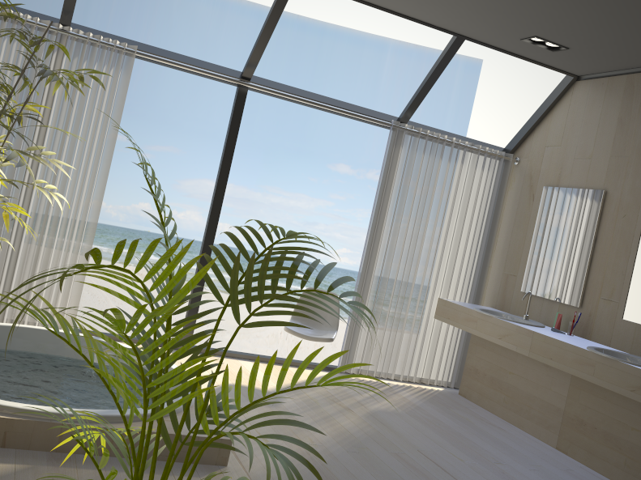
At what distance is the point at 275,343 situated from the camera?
16.2 meters

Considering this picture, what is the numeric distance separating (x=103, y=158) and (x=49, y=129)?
40 cm

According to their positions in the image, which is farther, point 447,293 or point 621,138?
point 447,293

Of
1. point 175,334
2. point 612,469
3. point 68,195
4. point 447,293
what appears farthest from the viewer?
point 447,293

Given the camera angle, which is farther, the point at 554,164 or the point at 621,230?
the point at 554,164

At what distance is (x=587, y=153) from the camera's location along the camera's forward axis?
5496mm

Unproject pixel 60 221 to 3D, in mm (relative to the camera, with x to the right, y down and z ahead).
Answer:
(-1793, -129, 4891)

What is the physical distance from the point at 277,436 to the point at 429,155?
4603 mm

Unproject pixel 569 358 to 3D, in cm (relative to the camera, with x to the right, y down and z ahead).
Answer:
(155, 74, 456)

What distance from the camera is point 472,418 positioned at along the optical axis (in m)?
5.43

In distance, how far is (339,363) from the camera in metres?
5.79

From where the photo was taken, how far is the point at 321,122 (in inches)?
631

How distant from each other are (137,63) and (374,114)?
34.2ft

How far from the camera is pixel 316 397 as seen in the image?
4.98 meters

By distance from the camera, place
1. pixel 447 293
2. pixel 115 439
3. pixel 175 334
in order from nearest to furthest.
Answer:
pixel 115 439
pixel 175 334
pixel 447 293

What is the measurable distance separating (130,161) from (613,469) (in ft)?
40.6

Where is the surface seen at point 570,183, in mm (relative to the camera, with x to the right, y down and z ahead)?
(1932, -442, 5605)

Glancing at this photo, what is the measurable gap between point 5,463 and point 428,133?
410 cm

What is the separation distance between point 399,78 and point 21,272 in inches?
496

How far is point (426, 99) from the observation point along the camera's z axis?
16231 millimetres

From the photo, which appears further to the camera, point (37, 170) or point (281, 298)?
point (37, 170)

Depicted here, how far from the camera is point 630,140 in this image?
16.8 feet

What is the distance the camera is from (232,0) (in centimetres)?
1541
